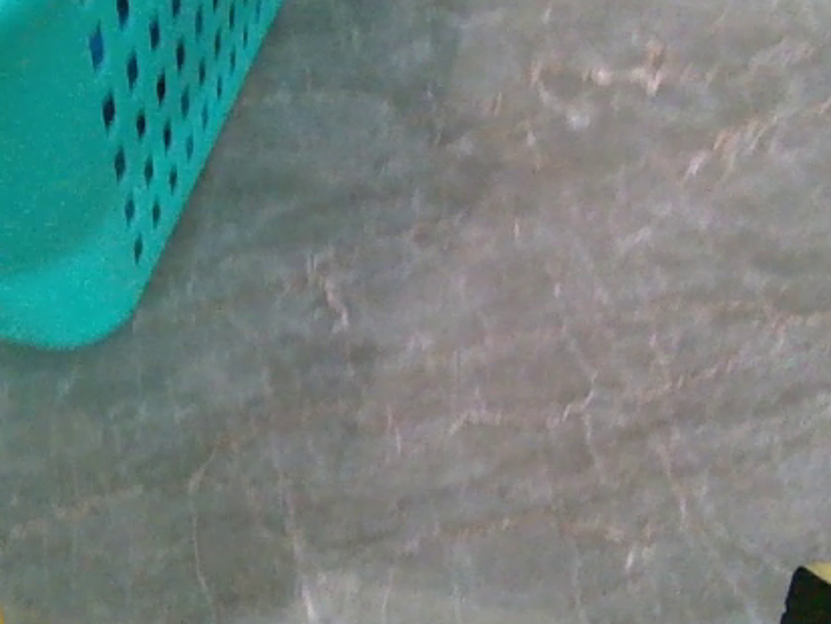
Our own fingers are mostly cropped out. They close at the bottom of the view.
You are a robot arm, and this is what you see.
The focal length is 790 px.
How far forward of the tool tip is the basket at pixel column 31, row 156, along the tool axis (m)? about 0.045 m
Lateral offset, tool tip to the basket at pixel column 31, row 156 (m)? left 0.054 m
